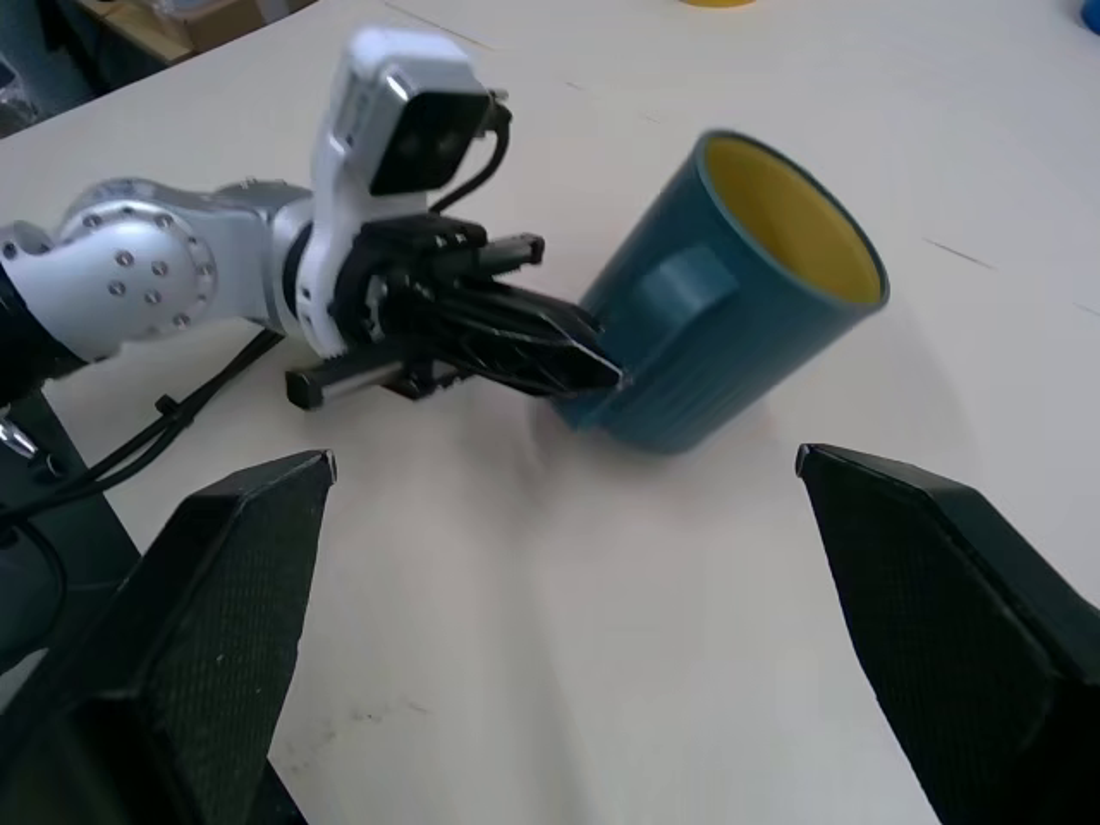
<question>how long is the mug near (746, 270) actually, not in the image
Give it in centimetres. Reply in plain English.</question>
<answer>Best guess, 11.7 cm.</answer>
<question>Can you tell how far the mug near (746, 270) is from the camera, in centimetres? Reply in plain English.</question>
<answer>It's roughly 20.1 cm from the lens.</answer>
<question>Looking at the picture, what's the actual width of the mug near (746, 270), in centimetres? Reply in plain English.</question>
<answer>I'd estimate 7.4 cm.</answer>
